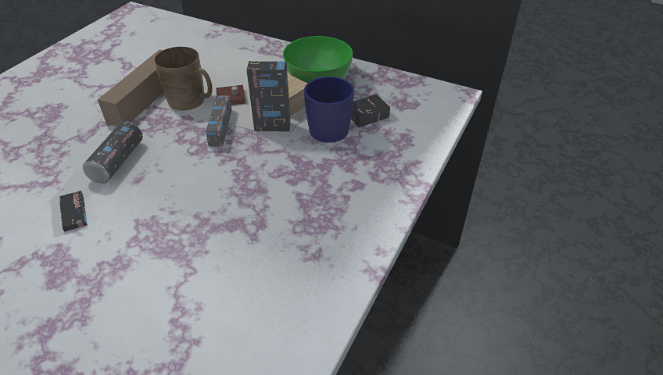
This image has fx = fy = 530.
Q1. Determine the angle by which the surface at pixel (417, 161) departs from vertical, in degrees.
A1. 90

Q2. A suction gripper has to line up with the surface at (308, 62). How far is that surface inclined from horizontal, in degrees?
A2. 48

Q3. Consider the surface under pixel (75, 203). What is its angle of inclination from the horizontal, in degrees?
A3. 0

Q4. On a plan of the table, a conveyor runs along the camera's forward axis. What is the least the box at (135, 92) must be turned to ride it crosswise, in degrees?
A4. 69

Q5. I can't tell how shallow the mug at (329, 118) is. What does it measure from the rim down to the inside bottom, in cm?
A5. 9

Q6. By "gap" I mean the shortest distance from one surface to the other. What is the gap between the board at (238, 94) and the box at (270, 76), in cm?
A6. 8

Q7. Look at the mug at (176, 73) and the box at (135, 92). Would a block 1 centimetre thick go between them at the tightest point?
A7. yes

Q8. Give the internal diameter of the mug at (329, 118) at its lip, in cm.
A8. 9

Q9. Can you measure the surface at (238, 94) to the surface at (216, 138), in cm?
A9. 17

